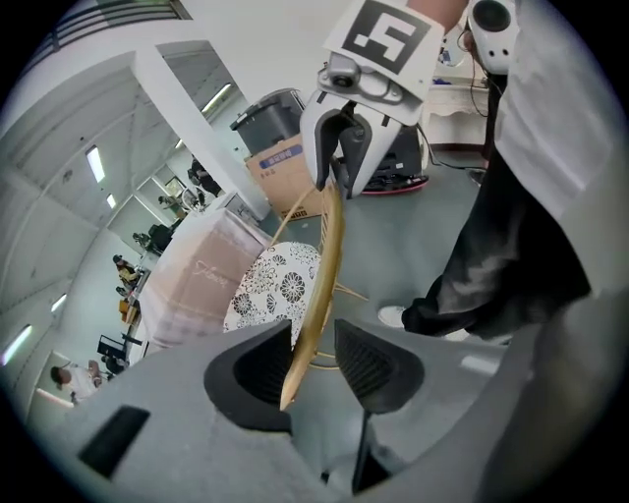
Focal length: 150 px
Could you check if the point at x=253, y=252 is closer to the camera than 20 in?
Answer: nope
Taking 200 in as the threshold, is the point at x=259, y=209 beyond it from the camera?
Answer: nope
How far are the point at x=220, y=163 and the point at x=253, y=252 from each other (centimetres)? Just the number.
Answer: 114.2
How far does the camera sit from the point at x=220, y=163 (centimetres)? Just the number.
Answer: 117.6
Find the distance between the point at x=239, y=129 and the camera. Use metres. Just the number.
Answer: 0.994
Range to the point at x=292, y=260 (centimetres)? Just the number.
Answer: 46.7
